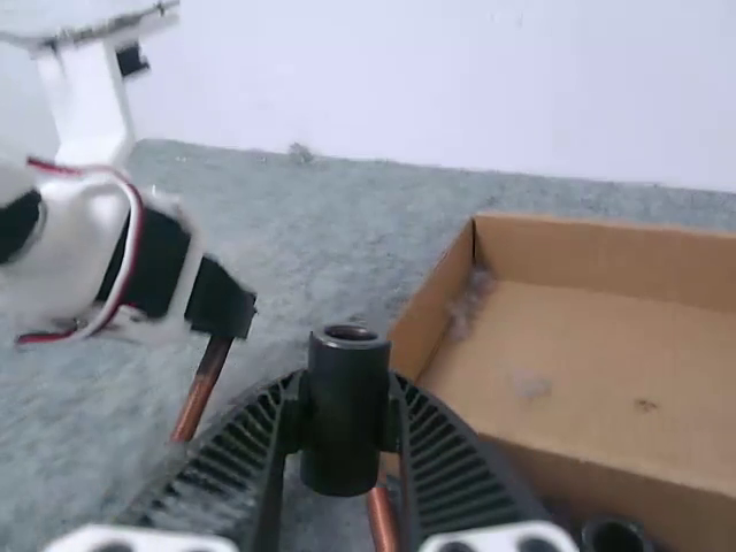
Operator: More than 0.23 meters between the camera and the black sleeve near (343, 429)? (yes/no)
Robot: no
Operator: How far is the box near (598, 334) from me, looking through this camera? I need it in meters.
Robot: roughly 0.265 meters
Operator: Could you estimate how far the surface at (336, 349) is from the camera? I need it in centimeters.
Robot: roughly 10.9 centimeters
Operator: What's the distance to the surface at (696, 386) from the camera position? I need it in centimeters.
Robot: roughly 22.8 centimeters
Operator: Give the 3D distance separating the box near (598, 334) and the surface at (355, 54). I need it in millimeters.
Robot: roughly 327 millimeters
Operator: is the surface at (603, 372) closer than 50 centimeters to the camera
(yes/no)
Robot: yes
